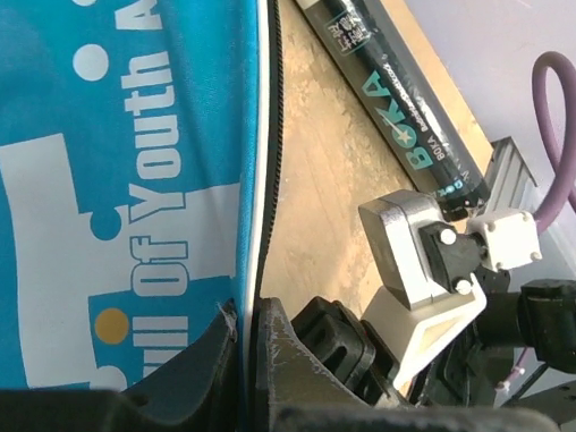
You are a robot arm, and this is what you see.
The surface at (316, 35) has a depth from the camera of 49.0 cm.
How much farther the surface at (408, 81) is than the surface at (185, 160) from the camera: 30.9 cm.
From where the picture was taken, the surface at (291, 372) is about 9.1 cm away.
Looking through the camera, the surface at (417, 154) is about 50.6 cm away.
Checking the surface at (257, 82) against the surface at (171, 304), the farther from the camera turns out to be the surface at (171, 304).
